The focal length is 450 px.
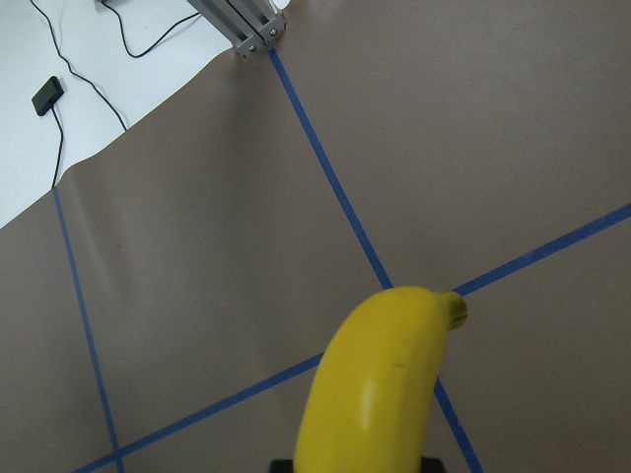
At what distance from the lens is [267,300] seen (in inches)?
19.95

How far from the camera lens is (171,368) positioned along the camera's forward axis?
0.547 meters

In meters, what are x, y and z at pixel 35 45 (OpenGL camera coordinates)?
(-0.592, 0.401, -0.959)

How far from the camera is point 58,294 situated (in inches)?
25.51

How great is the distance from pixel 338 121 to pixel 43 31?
2.657ft

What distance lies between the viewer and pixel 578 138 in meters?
0.403

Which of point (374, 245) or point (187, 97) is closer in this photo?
point (374, 245)

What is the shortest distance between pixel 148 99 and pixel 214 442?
0.577 metres

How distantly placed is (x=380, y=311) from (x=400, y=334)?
0.55 inches

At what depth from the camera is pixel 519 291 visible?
0.403m

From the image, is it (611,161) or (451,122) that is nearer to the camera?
(611,161)

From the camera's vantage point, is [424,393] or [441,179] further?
[441,179]

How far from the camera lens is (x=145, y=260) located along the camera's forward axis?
0.590 meters

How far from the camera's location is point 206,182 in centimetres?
56.8

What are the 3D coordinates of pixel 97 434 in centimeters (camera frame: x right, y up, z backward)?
(-27.9, -25.5, -57.9)

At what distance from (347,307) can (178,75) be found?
1.740ft

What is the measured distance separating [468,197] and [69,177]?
1.866 ft

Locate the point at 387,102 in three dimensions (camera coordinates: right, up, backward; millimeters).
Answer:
(77, 141, -484)

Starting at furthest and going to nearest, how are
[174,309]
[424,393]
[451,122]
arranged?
[174,309]
[451,122]
[424,393]

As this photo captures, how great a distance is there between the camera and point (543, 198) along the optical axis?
0.407 metres

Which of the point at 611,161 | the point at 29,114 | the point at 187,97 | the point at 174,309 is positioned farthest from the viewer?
the point at 29,114

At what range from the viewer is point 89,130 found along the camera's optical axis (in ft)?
2.760

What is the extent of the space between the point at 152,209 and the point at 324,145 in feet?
0.827
